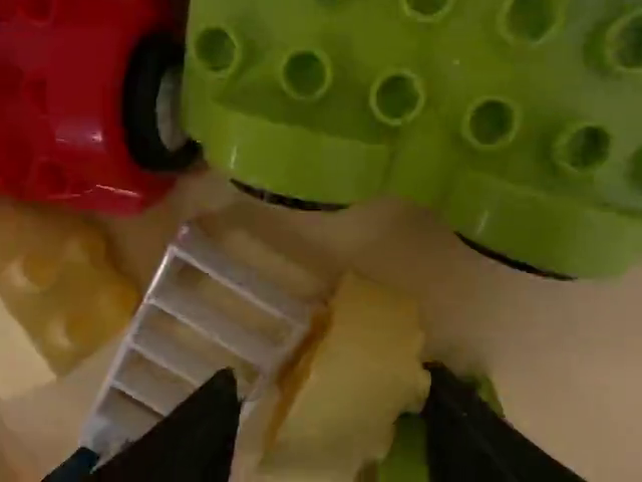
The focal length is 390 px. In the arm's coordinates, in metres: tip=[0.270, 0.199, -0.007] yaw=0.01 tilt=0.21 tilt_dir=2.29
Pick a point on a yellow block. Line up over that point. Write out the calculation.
Yellow block: pixel (356, 367)
Where the gripper would land: (331, 387)
Offset right in the image ≈ 0.006 m
Offset up in the image ≈ 0.011 m
Image right, in the arm's axes = (cos(yaw), sin(yaw)) = (cos(0.01), sin(0.01)) = (1.000, 0.010)
Image up, in the arm's axes = (-sin(yaw), cos(yaw)) = (-0.010, 1.000)
Move = offset right * image right + offset up * image up = 0.006 * (1.000, 0.010) + 0.011 * (-0.010, 1.000) = (0.006, 0.011) m
Goal = tip + move = (0.270, 0.199) + (0.006, 0.011) = (0.276, 0.210) m
Distance to move = sqrt(0.006^2 + 0.011^2) = 0.013 m
Lined up to begin with (within 0.02 m)? 0.013 < 0.02, so yes
